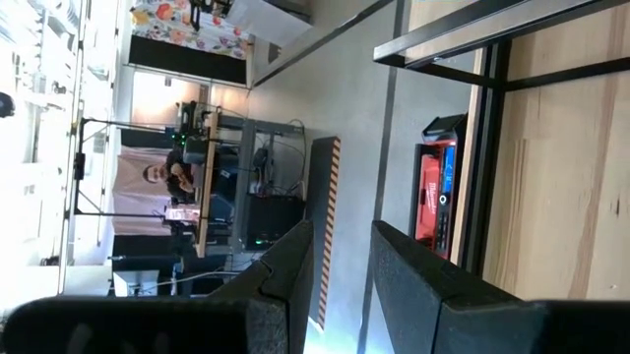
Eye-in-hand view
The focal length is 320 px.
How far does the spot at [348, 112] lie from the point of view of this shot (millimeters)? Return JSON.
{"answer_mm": 2388}
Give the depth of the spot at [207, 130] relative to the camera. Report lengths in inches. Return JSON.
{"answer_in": 111.5}
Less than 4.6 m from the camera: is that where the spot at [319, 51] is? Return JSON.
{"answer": true}
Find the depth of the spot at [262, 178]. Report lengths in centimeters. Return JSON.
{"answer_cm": 307.3}
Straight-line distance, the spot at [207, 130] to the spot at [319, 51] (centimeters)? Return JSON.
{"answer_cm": 124.7}
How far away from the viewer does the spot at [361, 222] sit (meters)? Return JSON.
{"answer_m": 2.120}
